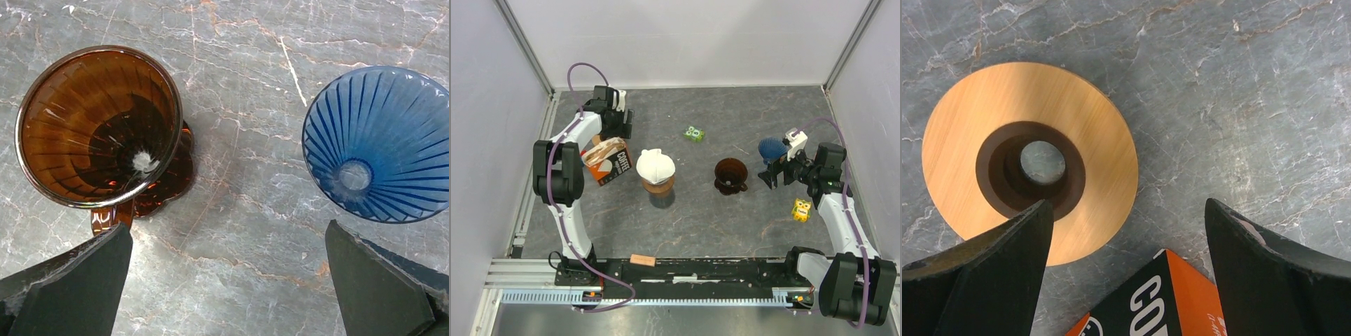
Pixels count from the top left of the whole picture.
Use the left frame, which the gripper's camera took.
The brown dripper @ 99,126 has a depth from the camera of 26 cm.
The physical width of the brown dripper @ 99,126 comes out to 10 cm.
